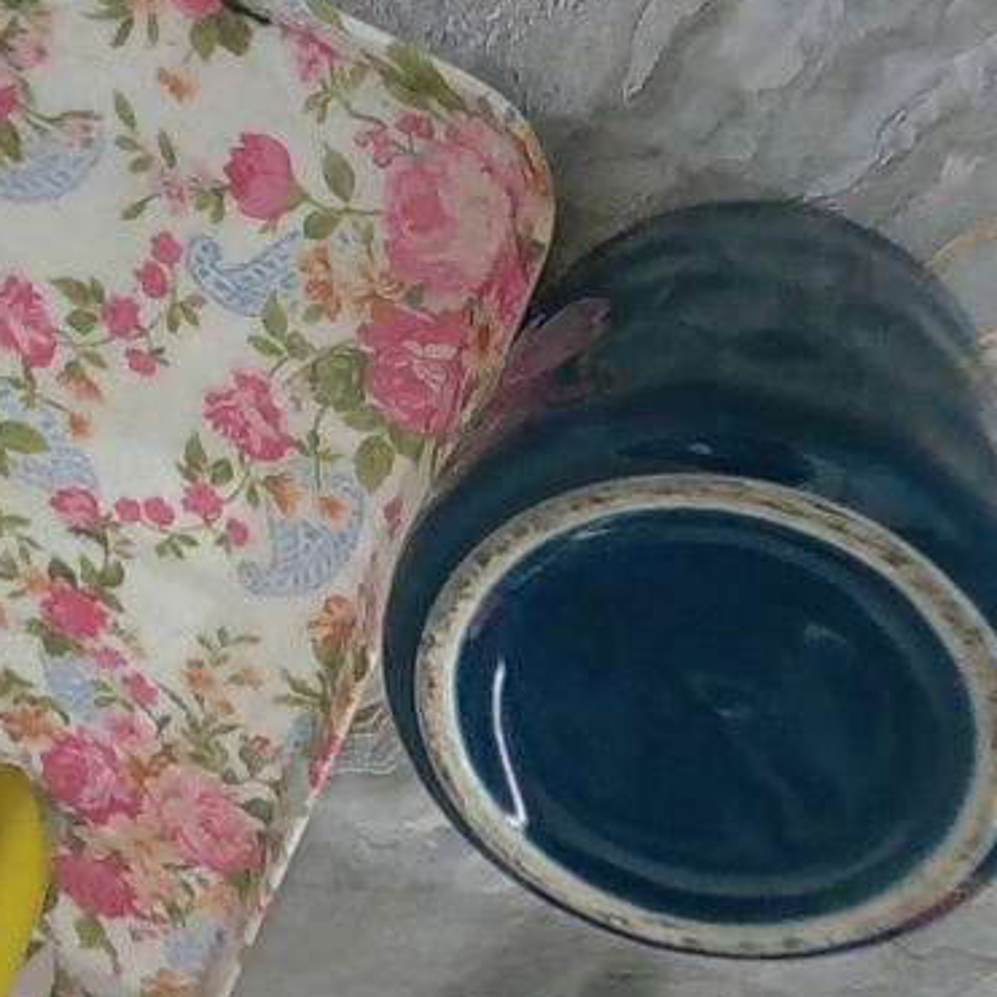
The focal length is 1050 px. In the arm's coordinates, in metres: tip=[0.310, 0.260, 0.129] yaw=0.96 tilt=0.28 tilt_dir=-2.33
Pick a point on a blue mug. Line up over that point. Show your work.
Blue mug: at (726, 665)
Where the gripper would land: (627, 625)
Offset right in the picture ≈ 0.011 m
Offset up in the picture ≈ -0.004 m
Picture right, in the arm's axes = (cos(yaw), sin(yaw)) = (cos(0.96), sin(0.96)) = (0.574, 0.819)
Picture up, in the arm's axes = (-sin(yaw), cos(yaw)) = (-0.819, 0.574)
Move = offset right × picture right + offset up × picture up = 0.011 × (0.574, 0.819) + (-0.004) × (-0.819, 0.574) = (0.010, 0.007) m
New position = tip + move = (0.310, 0.260) + (0.010, 0.007) = (0.320, 0.267) m
Distance to move = √(0.010² + 0.007²) = 0.012 m
Lined up before the move (within 0.02 m)? 0.012 < 0.02, so yes
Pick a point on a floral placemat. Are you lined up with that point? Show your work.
Floral placemat: at (154, 251)
Where the gripper would land: (627, 625)
Offset right in the picture ≈ -0.109 m
Offset up in the picture ≈ 0.020 m
Picture right, in the arm's axes = (cos(yaw), sin(yaw)) = (cos(0.96), sin(0.96)) = (0.574, 0.819)
Picture up, in the arm's axes = (-sin(yaw), cos(yaw)) = (-0.819, 0.574)
Move = offset right × picture right + offset up × picture up = -0.109 × (0.574, 0.819) + 0.020 × (-0.819, 0.574) = (-0.079, -0.078) m
New position = tip + move = (0.310, 0.260) + (-0.079, -0.078) = (0.231, 0.182) m
Distance to move = √((-0.079)² + (-0.078)²) = 0.111 m
Lined up (within 0.02 m)? 0.111 ≥ 0.02, so no
